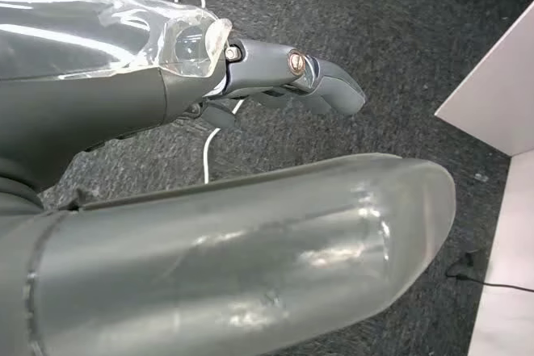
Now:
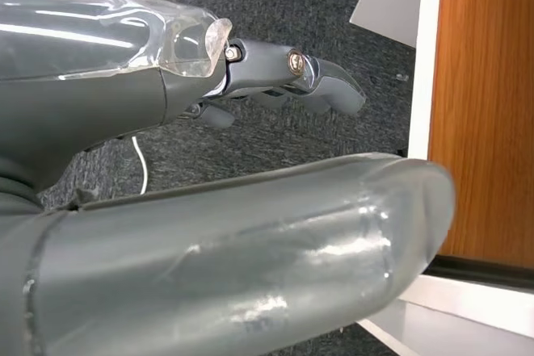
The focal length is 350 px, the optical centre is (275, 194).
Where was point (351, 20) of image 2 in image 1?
[437, 113]
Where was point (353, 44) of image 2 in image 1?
[435, 137]
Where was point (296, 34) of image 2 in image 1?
[379, 118]
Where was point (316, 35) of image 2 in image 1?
[399, 123]
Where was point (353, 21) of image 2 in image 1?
[438, 114]
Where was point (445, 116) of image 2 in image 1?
out of view
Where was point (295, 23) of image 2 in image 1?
[380, 108]
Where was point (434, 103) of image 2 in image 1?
out of view
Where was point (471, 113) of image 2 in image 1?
out of view
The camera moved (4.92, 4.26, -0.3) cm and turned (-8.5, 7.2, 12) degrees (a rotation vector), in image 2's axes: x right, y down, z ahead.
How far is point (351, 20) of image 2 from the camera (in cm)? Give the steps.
Match in image 1: (437, 113)
Lens distortion: small
Corrected for the turn = (437, 113) rotated by (8.5, -7.2, -12) degrees = (368, 33)
Disparity in x = 368 - 351 = 17 px
Pixels from centre = 368 - 275 = 93 px
Depth = (focal length * move right - pixels from centre * move ahead) / disparity = (350 * 4.92 - 93 * (-0.3)) / 17 = (1722 - (-27.9)) / 17 = 1749.9 / 17 = 102.9 cm
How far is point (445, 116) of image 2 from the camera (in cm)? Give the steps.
Match in image 1: out of view, so can't triangulate
Depth by eye: about 21.1 cm
